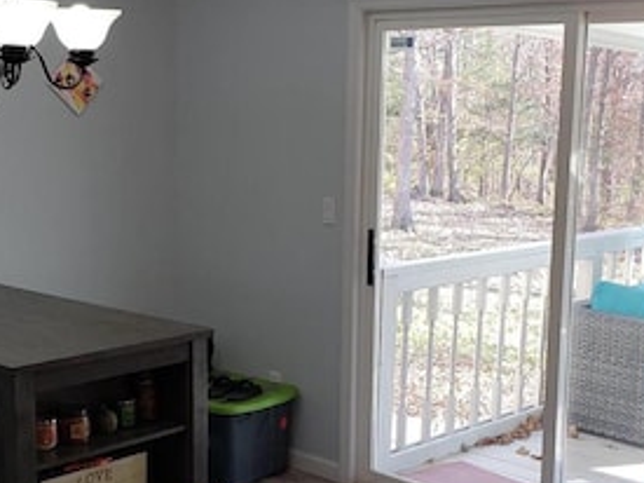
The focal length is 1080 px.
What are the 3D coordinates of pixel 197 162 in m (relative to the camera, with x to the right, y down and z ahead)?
(-0.58, -0.37, 5.06)

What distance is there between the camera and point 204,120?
16.4ft

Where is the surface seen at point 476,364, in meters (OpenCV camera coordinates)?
(0.64, 0.51, 4.53)

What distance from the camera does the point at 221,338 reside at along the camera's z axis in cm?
505

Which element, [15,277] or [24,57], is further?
[15,277]

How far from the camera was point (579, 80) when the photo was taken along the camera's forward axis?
3.81m

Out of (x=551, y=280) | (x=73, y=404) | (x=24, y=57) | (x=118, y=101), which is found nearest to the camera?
(x=24, y=57)

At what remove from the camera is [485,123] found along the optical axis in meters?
4.17

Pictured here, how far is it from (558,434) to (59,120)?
243 centimetres

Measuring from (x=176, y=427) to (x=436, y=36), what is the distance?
1.89 meters

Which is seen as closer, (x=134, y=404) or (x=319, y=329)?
(x=134, y=404)

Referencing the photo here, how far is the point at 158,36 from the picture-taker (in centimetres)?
499

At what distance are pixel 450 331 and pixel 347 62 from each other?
1.20 m

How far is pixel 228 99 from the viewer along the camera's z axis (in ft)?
16.0

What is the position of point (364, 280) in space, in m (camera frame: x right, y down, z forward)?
(0.17, 0.16, 4.49)

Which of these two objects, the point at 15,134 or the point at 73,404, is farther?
the point at 15,134

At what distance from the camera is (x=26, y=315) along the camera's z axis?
3.62 metres

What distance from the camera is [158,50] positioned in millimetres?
5001

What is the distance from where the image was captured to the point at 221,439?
4513 millimetres

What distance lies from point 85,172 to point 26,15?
7.98 feet

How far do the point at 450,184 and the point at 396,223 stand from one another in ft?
0.98

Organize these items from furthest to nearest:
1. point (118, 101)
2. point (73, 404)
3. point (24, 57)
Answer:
point (118, 101) > point (73, 404) > point (24, 57)

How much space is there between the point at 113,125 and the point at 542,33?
1.97m
